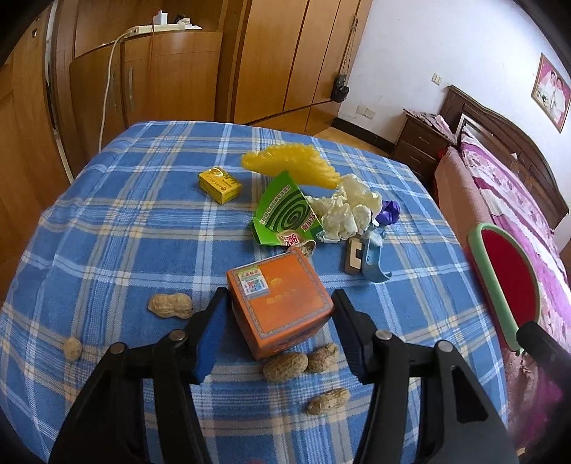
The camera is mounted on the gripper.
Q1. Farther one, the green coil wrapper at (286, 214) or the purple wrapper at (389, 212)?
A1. purple wrapper

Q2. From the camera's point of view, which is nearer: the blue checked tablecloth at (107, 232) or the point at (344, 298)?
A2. point at (344, 298)

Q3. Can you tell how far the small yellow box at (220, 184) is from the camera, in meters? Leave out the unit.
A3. 0.206

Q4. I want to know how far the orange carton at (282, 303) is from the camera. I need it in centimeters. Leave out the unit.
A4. 10.3

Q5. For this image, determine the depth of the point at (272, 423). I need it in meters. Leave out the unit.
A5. 0.098

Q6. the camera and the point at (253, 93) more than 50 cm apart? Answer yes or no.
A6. Yes.

